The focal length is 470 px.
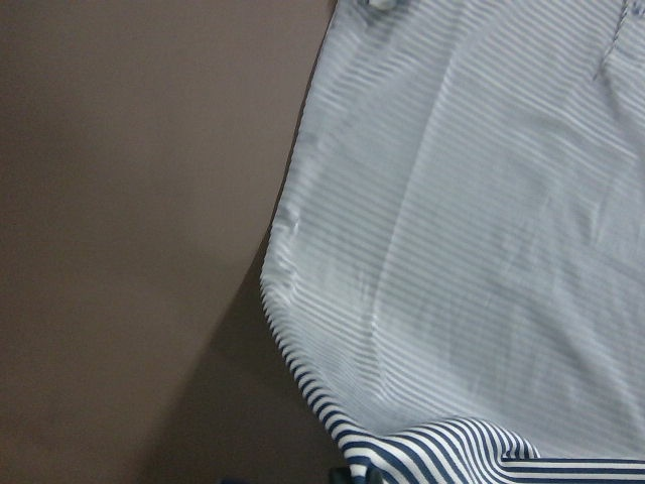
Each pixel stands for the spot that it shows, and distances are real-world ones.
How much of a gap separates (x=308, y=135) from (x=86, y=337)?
19.2 centimetres

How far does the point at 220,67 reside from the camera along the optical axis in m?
0.310

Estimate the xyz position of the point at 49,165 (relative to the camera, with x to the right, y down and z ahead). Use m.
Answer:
(-0.166, -0.048, 0.284)

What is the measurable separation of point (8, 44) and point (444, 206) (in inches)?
12.14

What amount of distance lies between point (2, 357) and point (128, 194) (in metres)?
0.121

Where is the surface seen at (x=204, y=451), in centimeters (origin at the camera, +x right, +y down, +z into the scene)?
(-7.6, 13.1, 29.8)

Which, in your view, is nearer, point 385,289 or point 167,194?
point 167,194

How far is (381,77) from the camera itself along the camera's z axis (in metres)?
0.341

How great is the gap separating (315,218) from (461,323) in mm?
138

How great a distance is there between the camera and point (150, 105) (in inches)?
11.74

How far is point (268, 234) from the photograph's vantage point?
315 mm

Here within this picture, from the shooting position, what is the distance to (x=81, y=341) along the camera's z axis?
0.934ft

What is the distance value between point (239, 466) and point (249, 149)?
0.677ft

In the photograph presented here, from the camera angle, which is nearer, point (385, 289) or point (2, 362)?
point (2, 362)

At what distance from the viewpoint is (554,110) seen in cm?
37.8

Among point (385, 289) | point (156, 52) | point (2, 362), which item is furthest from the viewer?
point (385, 289)

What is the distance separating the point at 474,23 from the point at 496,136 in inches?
3.52

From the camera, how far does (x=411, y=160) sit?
0.344 metres

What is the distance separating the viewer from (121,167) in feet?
0.961

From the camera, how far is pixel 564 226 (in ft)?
1.245

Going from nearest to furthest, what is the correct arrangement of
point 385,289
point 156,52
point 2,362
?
point 2,362 < point 156,52 < point 385,289

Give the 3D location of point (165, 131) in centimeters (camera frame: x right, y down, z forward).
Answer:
(-10.0, -7.2, 30.0)
